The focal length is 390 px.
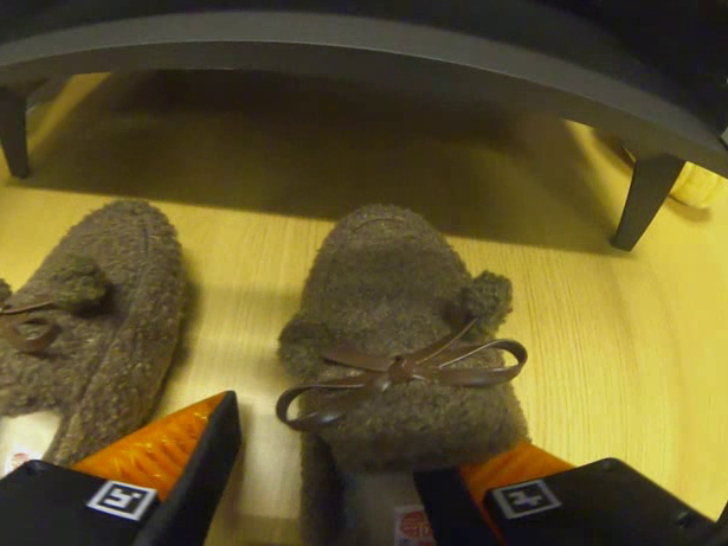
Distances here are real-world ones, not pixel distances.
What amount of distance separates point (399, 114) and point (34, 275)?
0.277 m

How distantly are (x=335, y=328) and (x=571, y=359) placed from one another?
0.485 ft

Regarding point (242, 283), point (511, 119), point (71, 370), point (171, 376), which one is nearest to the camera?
point (71, 370)

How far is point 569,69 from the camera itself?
127 mm

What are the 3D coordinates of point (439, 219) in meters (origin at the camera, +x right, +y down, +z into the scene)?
(0.046, -0.036, 0.224)

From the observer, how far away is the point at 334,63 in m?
0.112

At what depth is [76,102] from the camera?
0.779 ft

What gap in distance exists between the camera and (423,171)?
0.245m

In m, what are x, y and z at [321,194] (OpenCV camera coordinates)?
(-0.025, -0.053, 0.219)

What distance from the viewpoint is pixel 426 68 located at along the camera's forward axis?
11.2 centimetres

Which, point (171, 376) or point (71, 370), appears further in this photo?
point (171, 376)

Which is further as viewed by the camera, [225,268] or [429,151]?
[429,151]

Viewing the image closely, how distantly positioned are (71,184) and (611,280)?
0.377 meters

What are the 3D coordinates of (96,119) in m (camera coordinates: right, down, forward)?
(-0.218, -0.141, 0.228)

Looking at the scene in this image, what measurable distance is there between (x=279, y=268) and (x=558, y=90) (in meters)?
0.159

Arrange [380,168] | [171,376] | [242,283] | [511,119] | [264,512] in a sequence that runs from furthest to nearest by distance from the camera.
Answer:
[511,119] → [380,168] → [242,283] → [171,376] → [264,512]

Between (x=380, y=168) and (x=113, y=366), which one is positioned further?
(x=380, y=168)

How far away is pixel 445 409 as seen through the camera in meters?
0.096

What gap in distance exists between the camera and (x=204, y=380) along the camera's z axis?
153 mm

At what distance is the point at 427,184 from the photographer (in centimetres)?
23.8

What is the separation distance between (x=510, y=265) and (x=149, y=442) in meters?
0.205

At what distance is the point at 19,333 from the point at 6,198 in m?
0.190

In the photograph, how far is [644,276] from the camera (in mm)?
228
